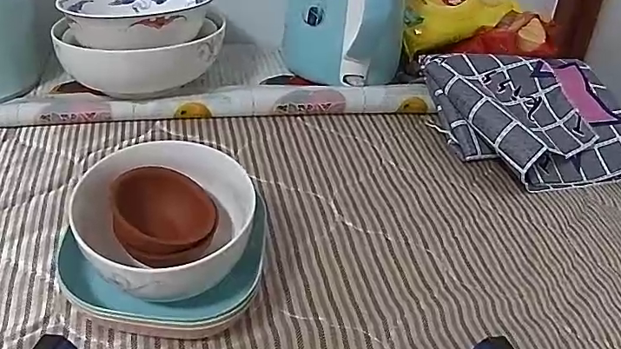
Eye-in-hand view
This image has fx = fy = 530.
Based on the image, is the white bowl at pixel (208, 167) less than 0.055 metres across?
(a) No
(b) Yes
a

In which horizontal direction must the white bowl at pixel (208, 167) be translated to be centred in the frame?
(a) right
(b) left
a

